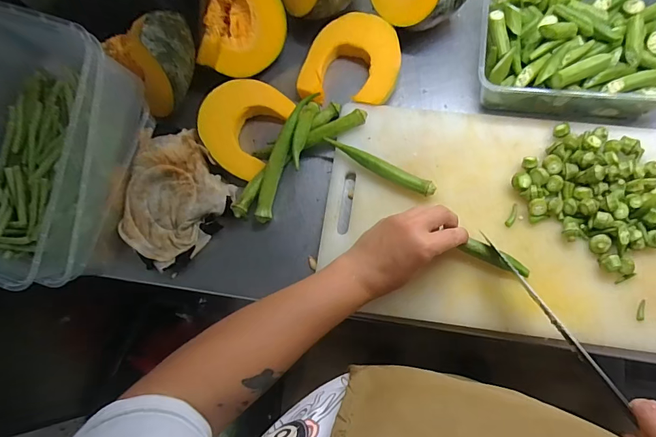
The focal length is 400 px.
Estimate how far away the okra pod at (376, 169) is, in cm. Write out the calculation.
Endpoints: (327, 142), (434, 192)
Real size: about 13.5 cm
Apparent size = sqrt((434 - 327)^2 + (192 - 142)^2) = 118 px
Depth = focal length * real size / apparent size = 400 * 13.5 / 118 = 45.8 cm
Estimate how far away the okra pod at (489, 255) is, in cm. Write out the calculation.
Endpoints: (464, 244), (529, 273)
Real size: about 7.8 cm
Apparent size = sqrt((529 - 464)^2 + (273 - 244)^2) = 71 px
Depth = focal length * real size / apparent size = 400 * 7.8 / 71 = 43.9 cm
